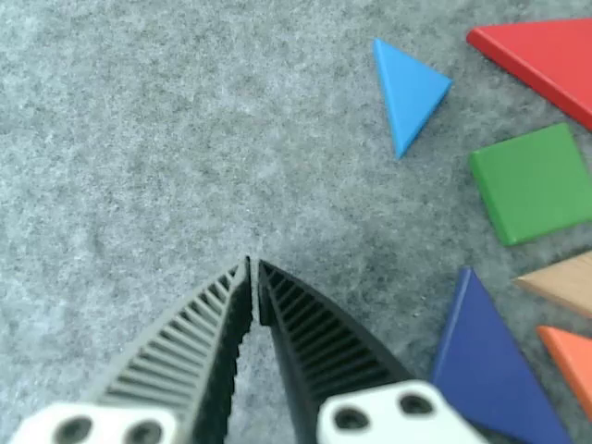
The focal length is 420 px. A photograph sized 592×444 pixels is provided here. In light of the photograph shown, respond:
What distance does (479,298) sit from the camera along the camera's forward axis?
0.437ft

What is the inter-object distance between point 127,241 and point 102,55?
0.075 meters

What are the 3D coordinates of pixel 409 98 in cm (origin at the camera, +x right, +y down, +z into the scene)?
(4.3, -4.1, 14.7)

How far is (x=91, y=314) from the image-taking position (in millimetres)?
147

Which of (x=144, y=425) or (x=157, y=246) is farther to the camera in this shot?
(x=157, y=246)

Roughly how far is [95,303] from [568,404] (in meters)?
0.159

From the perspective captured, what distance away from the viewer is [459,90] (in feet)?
0.507

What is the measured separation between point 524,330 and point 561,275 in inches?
0.85

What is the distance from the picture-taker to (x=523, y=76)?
0.487 feet

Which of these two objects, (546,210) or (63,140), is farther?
(63,140)

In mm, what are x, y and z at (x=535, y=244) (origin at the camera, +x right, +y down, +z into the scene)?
(84, 9, 142)

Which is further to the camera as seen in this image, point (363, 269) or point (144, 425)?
point (363, 269)

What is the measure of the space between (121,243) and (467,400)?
122 mm

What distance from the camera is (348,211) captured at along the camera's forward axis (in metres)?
0.148

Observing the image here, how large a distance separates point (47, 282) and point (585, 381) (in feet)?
0.573

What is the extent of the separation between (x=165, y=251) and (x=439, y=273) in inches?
3.76

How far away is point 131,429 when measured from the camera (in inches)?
2.72

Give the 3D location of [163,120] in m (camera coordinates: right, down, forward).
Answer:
(-0.047, -0.036, 0.159)

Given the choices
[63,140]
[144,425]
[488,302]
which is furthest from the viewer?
[63,140]

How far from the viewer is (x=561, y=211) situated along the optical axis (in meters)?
0.134

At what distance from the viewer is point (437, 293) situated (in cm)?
14.1

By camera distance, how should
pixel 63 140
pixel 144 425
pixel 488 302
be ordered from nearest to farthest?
pixel 144 425
pixel 488 302
pixel 63 140

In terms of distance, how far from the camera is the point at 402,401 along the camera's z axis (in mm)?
74
